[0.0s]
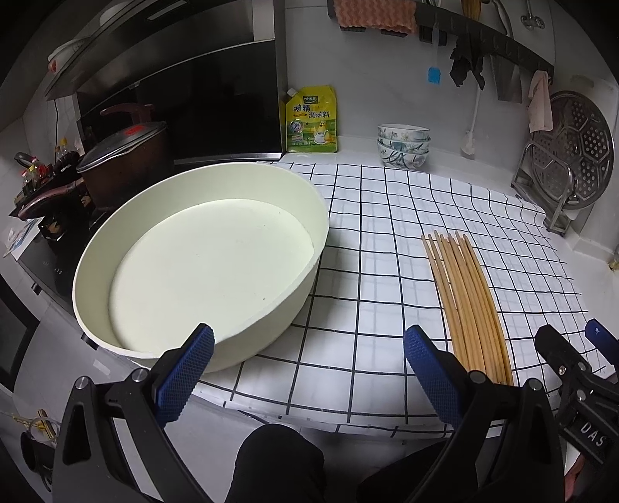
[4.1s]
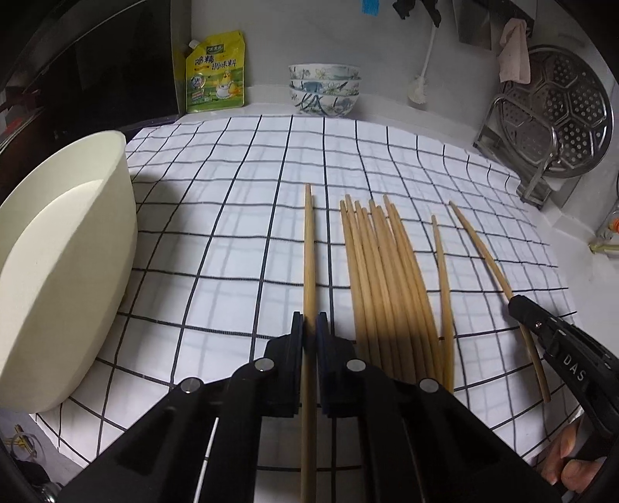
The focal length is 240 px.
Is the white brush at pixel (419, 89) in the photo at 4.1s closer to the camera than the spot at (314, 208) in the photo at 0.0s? no
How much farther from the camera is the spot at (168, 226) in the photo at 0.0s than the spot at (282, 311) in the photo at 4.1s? 6 inches
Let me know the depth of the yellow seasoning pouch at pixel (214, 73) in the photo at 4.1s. 13 inches
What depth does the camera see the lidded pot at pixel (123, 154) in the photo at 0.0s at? 9 inches
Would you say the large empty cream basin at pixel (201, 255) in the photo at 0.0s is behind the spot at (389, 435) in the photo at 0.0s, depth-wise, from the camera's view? yes
